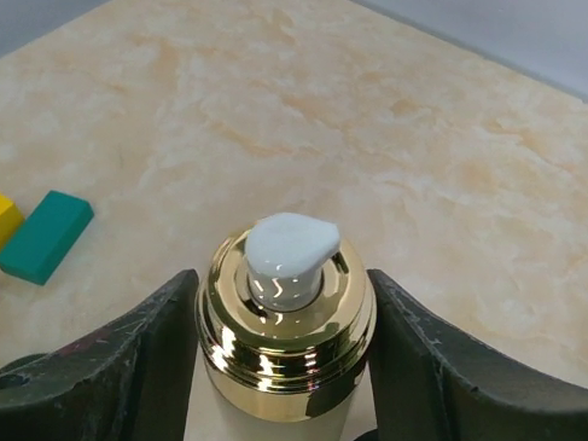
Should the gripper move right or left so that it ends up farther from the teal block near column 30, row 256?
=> Right.
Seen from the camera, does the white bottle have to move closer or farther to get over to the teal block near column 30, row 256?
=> Farther.
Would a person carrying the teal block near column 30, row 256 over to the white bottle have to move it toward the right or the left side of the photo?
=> Right.
